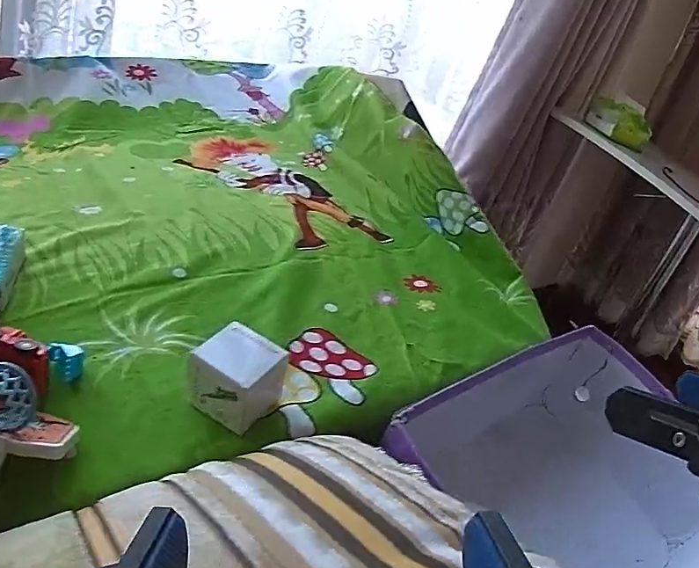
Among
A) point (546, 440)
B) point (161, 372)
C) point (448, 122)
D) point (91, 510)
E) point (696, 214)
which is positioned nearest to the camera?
point (91, 510)

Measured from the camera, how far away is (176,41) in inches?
29.83

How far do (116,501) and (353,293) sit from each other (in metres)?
0.276

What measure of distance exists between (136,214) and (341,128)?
1.011 feet

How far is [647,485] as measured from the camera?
477 mm

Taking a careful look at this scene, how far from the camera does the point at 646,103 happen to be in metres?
1.406

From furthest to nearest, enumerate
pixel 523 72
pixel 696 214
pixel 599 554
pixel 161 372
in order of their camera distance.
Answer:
pixel 523 72 > pixel 696 214 > pixel 599 554 > pixel 161 372

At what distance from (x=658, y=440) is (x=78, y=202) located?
1.553 feet

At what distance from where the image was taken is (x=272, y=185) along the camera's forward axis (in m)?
0.571

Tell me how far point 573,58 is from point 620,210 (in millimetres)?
770

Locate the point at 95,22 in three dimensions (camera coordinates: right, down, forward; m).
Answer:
(-0.353, -0.394, 0.659)

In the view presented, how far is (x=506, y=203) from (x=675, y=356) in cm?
99.8

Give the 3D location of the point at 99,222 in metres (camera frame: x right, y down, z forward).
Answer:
(-0.212, -0.059, 0.431)

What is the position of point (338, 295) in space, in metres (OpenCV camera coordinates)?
(-0.008, 0.010, 0.437)

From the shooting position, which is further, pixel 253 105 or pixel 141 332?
pixel 253 105

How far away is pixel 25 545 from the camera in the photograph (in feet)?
0.536

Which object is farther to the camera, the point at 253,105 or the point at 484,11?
the point at 484,11

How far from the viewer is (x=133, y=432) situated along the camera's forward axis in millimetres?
276

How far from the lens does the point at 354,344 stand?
0.394 meters

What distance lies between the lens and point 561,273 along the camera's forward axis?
180.4cm

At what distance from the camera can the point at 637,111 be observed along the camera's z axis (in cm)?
106.4

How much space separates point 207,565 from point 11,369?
13.8 centimetres

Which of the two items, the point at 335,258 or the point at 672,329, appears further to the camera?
the point at 672,329
